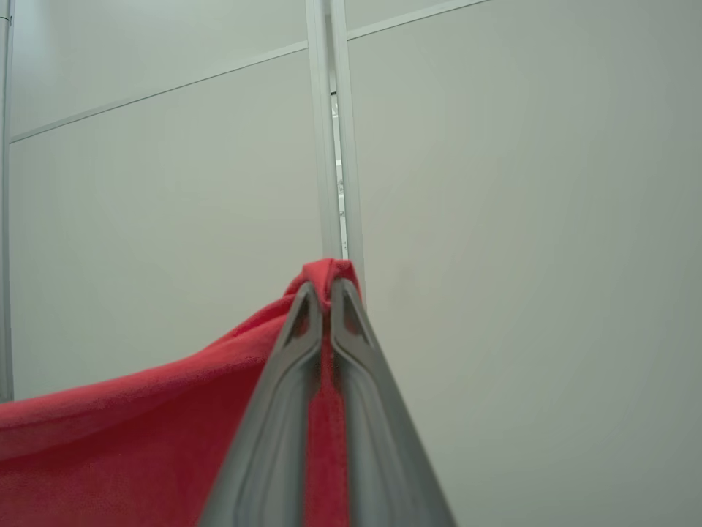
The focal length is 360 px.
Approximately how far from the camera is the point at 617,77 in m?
0.578

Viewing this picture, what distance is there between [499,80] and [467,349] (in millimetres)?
457

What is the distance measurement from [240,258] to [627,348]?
2.252 ft

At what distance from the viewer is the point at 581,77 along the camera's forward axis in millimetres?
591

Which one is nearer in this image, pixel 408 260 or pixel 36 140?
pixel 408 260

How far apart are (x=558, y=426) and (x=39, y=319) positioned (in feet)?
3.980

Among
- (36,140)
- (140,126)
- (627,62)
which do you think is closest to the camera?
(627,62)

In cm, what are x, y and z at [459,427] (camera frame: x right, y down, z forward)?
(18.6, 28.3, 64.3)

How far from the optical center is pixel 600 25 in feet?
1.914

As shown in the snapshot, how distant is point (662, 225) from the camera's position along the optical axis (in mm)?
566

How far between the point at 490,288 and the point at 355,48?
508 millimetres

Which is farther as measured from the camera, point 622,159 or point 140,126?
point 140,126

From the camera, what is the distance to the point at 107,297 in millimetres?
826

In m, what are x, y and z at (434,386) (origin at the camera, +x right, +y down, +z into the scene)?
(0.146, 0.218, 0.654)

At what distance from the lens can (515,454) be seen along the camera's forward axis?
619 millimetres

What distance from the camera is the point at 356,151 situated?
688 millimetres

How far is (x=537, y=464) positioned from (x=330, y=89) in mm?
754

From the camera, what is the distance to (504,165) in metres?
0.623

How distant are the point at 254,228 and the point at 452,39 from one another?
504mm

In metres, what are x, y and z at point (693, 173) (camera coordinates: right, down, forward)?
(0.499, -0.132, 0.555)

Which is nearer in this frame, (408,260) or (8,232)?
(408,260)

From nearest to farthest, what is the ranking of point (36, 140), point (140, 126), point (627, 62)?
point (627, 62)
point (140, 126)
point (36, 140)

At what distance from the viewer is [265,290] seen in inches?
28.73
